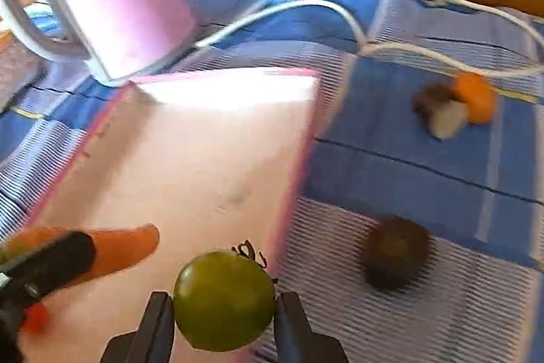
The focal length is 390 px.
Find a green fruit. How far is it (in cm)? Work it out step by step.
Location: (222, 292)
Opposite edges: (224, 251), (224, 351)
Span in pixels = 351 − 251 = 100 px
True span ≈ 3.1 cm
Distance = focal length × true span / span in pixels = 390 × 3.1 / 100 = 12.1 cm
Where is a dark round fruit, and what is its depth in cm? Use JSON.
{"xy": [396, 251], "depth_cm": 18.8}
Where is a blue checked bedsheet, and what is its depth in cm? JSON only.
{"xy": [524, 312], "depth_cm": 16.0}
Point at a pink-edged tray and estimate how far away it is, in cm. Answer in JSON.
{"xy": [201, 156], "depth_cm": 30.1}
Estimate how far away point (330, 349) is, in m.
0.088
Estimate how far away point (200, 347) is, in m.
0.116
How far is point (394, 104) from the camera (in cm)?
28.1
